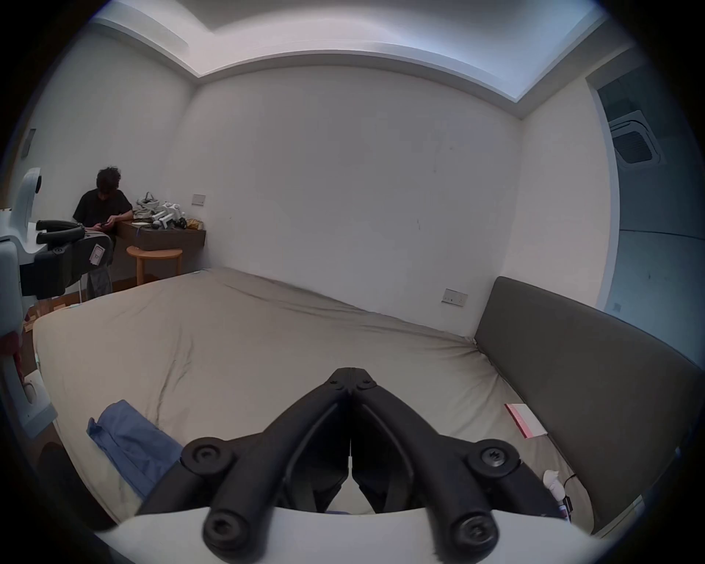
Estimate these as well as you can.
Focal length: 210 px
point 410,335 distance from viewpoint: 115.9 cm
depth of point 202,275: 115.0 cm
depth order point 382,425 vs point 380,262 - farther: point 380,262
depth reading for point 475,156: 110.4 cm
